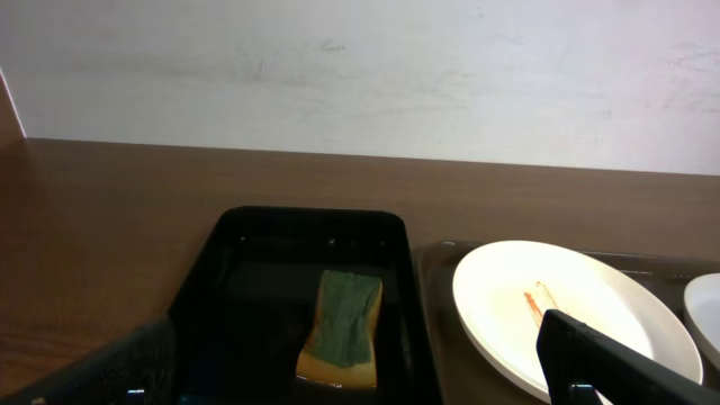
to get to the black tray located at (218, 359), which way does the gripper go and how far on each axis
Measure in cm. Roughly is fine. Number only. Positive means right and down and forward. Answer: (-11, +15, +12)
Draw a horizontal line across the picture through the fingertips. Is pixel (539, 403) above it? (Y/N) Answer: N
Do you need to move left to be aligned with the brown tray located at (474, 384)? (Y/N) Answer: N
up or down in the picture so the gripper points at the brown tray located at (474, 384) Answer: down
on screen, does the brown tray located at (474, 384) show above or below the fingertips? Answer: below
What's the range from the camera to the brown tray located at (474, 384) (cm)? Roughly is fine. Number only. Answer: 27
